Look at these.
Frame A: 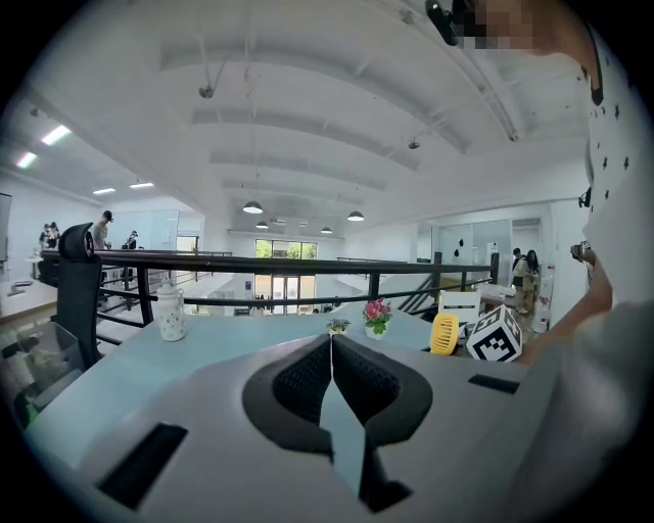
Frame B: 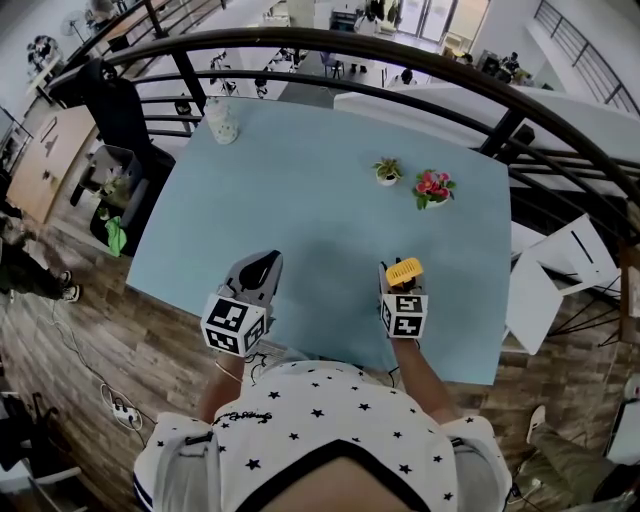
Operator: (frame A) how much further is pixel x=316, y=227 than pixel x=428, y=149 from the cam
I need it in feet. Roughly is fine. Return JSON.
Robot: {"value_ft": 13}
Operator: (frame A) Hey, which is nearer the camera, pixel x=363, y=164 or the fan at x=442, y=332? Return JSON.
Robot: {"value": "fan at x=442, y=332"}
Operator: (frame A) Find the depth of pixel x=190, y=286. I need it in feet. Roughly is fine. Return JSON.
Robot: {"value_ft": 11}
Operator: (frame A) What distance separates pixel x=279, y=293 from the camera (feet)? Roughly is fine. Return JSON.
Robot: {"value_ft": 22}
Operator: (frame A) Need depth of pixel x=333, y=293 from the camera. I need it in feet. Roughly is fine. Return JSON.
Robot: {"value_ft": 23}
